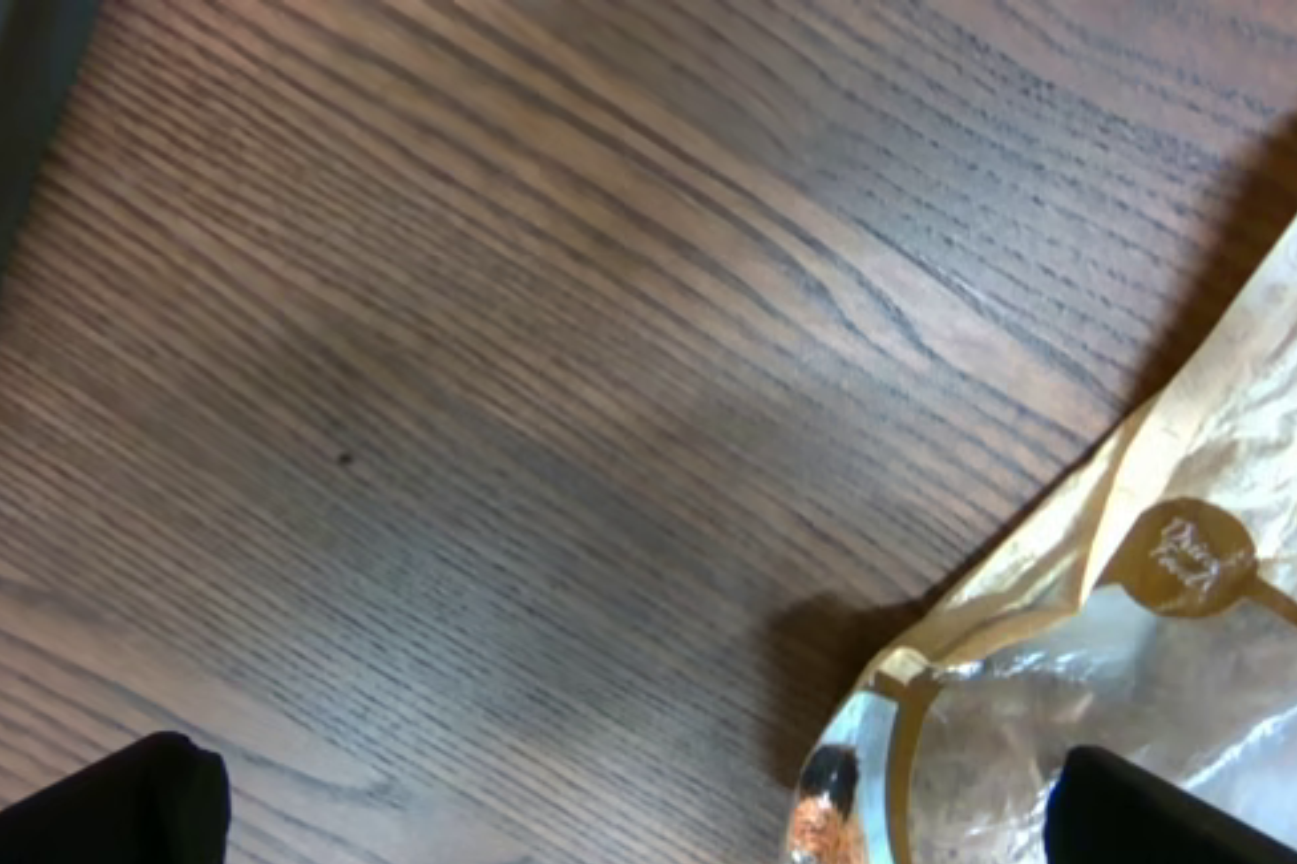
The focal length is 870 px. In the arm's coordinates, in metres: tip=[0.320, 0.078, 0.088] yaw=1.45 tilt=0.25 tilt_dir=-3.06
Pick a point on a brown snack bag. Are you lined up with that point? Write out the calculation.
Brown snack bag: pixel (1205, 623)
Spot straight below the gripper: (646, 539)
Offset right in the image ≈ 0.105 m
Offset up in the image ≈ -0.005 m
Image right, in the arm's axes = (cos(yaw), sin(yaw)) = (cos(1.45), sin(1.45)) = (0.121, 0.993)
Image up, in the arm's axes = (-sin(yaw), cos(yaw)) = (-0.993, 0.121)
Move = offset right × image right + offset up × image up = 0.105 × (0.121, 0.993) + (-0.005) × (-0.993, 0.121) = (0.018, 0.104) m
New position = tip + move = (0.320, 0.078) + (0.018, 0.104) = (0.338, 0.182) m
Distance to move = √(0.018² + 0.104²) = 0.106 m
Lined up (within 0.02 m)? 0.106 ≥ 0.02, so no
